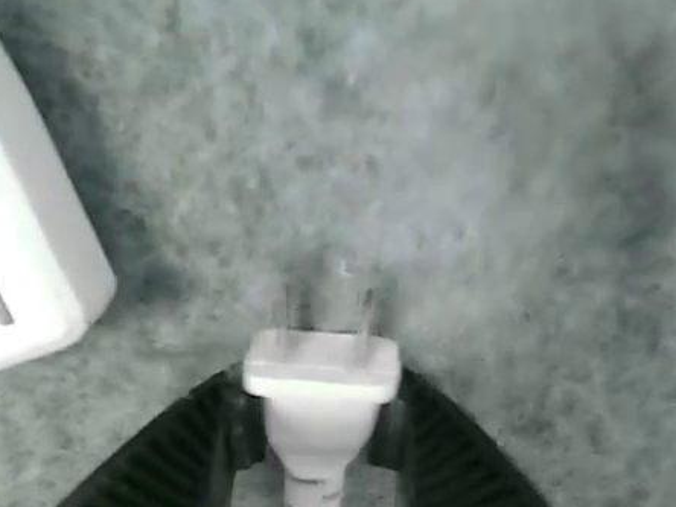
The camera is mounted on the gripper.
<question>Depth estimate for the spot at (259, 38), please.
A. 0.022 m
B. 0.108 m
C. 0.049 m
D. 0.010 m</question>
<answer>B</answer>
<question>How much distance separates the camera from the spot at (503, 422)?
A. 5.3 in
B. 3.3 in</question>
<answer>A</answer>
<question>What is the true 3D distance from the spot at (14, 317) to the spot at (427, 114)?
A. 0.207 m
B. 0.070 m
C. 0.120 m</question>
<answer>B</answer>
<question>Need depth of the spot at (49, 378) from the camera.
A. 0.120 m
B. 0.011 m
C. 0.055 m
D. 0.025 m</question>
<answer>A</answer>
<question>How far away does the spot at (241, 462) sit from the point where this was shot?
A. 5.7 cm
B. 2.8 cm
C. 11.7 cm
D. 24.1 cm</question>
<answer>C</answer>
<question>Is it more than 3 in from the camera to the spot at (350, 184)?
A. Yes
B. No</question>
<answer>A</answer>
